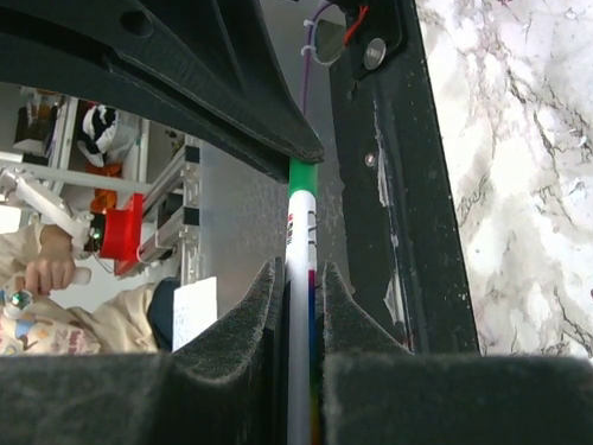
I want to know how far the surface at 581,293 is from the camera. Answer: Looking through the camera, the surface at 581,293 is about 25.1 centimetres away.
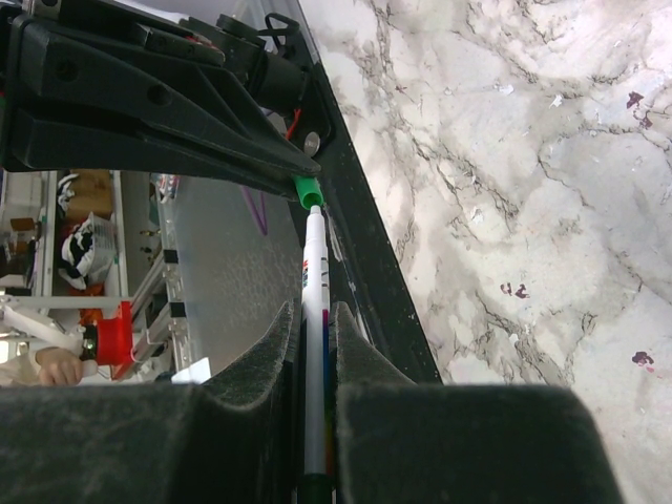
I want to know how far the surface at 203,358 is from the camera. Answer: Looking through the camera, the surface at 203,358 is about 70.2 centimetres away.
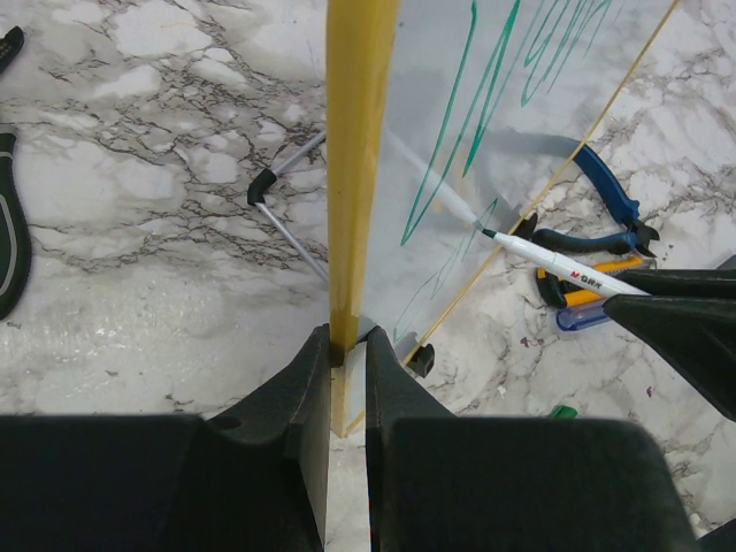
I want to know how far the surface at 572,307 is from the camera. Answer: Looking through the camera, the surface at 572,307 is about 37.8 centimetres away.
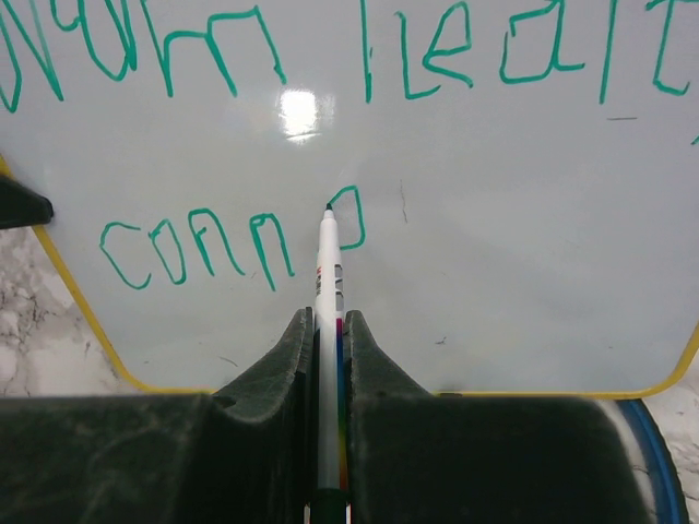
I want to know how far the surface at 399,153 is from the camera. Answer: Looking through the camera, the surface at 399,153 is about 18.2 centimetres away.
